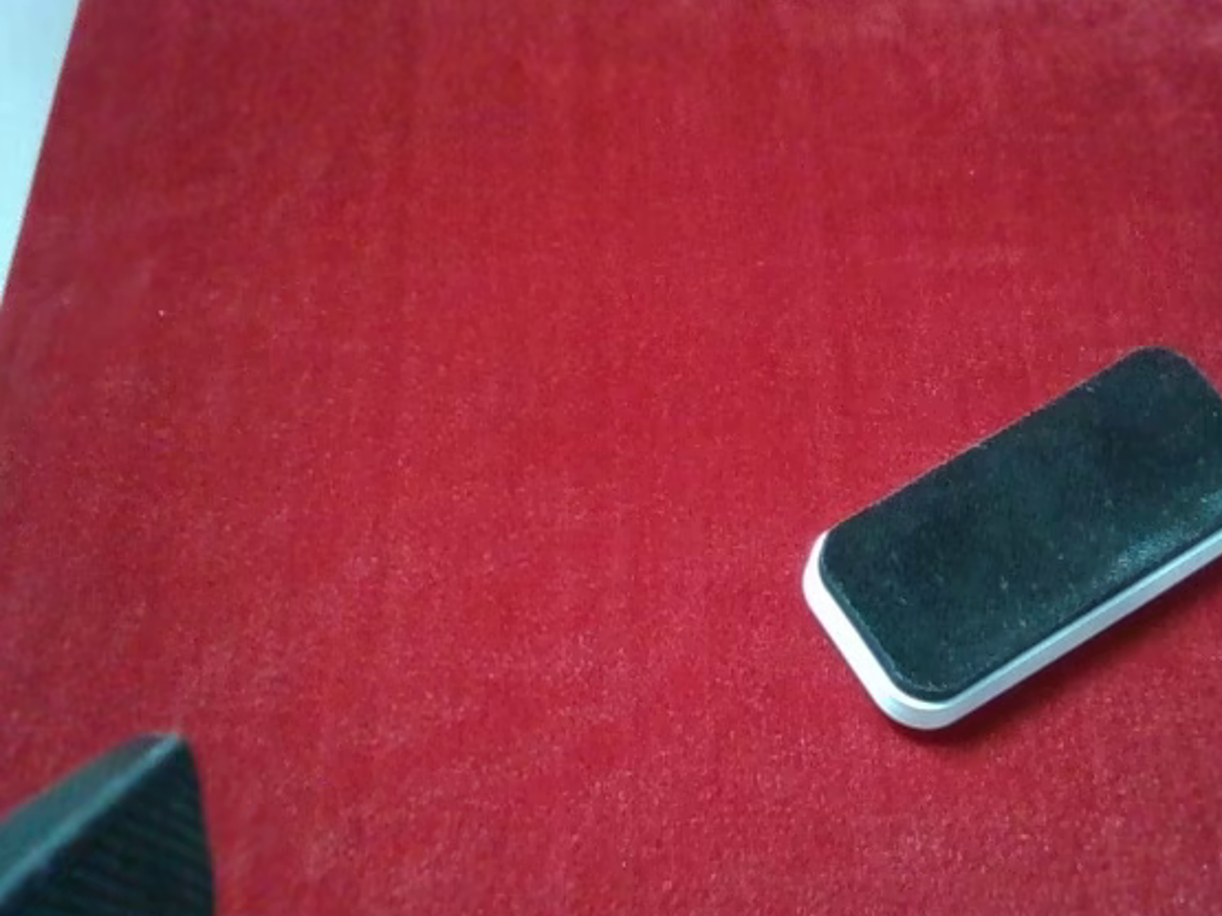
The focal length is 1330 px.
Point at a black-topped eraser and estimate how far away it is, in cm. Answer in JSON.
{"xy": [1040, 536], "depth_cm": 35.3}
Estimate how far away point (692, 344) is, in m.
0.413
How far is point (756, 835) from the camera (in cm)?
35.0
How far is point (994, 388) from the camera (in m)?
0.408
